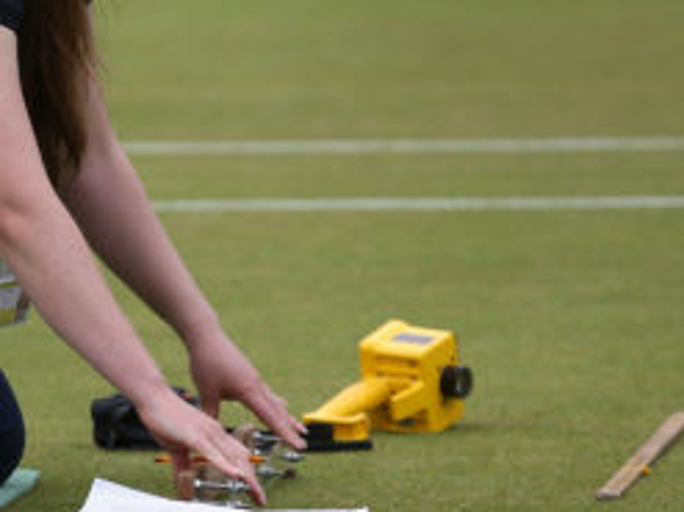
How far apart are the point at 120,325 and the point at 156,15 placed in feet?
59.7

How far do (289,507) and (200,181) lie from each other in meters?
7.83

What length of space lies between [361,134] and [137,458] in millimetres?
8861

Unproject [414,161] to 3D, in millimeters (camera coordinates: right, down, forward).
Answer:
(237, -311, 17905)

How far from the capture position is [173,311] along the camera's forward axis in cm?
934

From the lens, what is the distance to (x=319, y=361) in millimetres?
12115

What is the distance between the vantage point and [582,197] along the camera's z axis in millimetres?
16404

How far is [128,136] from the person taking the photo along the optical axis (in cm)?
1909

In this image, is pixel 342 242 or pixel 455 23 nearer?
pixel 342 242

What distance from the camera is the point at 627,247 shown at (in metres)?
14.9

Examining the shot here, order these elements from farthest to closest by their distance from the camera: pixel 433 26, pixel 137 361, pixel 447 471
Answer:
pixel 433 26, pixel 447 471, pixel 137 361

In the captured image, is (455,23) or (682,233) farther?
(455,23)

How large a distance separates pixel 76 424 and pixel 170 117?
356 inches

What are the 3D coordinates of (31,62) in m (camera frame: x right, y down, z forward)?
(-0.51, -0.32, 8.85)

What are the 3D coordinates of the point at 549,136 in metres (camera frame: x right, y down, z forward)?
(0.72, -0.41, 18.84)

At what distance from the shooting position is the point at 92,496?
914cm

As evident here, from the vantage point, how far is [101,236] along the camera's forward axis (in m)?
9.54

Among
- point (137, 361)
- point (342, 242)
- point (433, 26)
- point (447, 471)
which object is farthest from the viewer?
point (433, 26)

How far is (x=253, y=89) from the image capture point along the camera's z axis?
21.4 metres

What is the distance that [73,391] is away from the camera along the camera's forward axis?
461 inches

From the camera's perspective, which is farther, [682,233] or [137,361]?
[682,233]

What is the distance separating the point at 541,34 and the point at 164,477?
14.8 metres

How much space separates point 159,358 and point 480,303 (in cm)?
121
